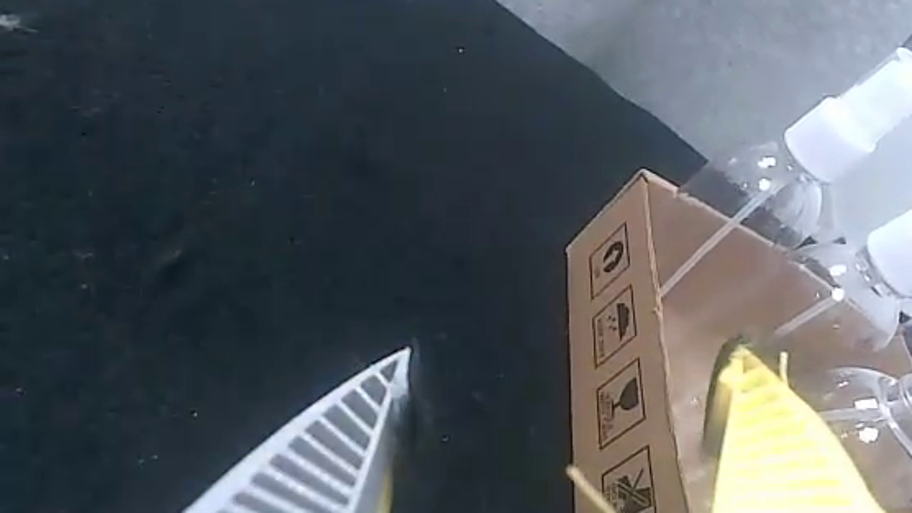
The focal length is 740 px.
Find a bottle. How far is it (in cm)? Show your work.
Location: (766, 187)
Edge pixels: (772, 142), (821, 225)
Size in pixels = √((821 - 772)² + (225 - 142)²) = 96 px
Physical size ≈ 3.4 cm
Depth = focal length × physical size / size in pixels = 740 × 3.4 / 96 = 26.2 cm
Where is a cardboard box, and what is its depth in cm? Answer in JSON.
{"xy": [643, 348], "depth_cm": 23.9}
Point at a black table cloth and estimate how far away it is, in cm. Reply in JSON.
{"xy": [292, 159], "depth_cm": 27.6}
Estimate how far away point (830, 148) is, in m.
0.238
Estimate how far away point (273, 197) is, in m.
0.259
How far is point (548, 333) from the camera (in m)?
0.294
